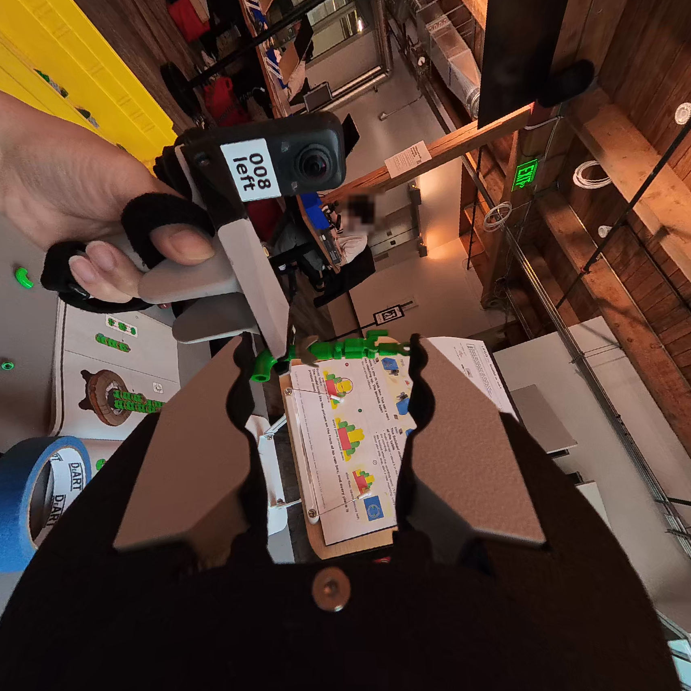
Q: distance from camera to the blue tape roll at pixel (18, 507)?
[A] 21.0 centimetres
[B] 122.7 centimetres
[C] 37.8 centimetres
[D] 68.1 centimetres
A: [A] 21.0 centimetres
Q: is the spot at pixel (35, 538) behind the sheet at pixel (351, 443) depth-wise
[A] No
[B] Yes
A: [A] No
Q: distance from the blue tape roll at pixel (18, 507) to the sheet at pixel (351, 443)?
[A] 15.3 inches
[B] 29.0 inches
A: [A] 15.3 inches
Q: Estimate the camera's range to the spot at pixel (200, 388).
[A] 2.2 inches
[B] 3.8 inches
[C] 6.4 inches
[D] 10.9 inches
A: [B] 3.8 inches
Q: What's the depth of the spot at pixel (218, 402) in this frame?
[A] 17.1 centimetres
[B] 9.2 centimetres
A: [B] 9.2 centimetres
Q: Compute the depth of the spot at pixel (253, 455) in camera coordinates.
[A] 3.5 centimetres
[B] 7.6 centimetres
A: [B] 7.6 centimetres
